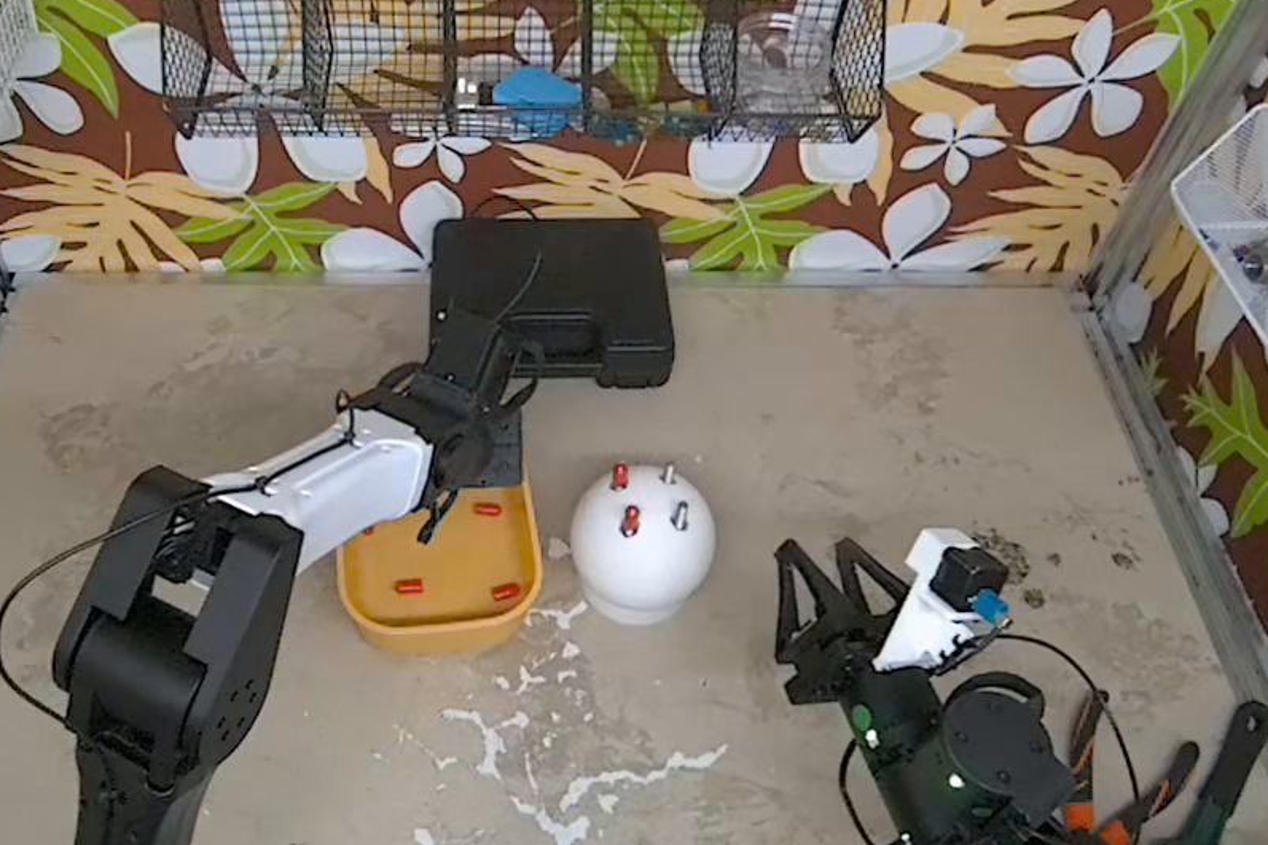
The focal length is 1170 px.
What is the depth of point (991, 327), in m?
1.22
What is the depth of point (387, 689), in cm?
93.6
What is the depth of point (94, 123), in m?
1.12
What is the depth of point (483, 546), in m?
1.02
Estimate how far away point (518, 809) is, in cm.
88.3
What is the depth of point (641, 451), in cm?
109.1
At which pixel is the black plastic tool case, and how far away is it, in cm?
(504, 294), 115.8 cm
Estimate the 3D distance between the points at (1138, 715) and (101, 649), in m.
0.81
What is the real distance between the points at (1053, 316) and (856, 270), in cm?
20.5
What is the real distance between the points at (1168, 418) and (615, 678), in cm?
65.6
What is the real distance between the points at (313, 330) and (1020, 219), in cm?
74.4
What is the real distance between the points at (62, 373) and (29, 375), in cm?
3.1
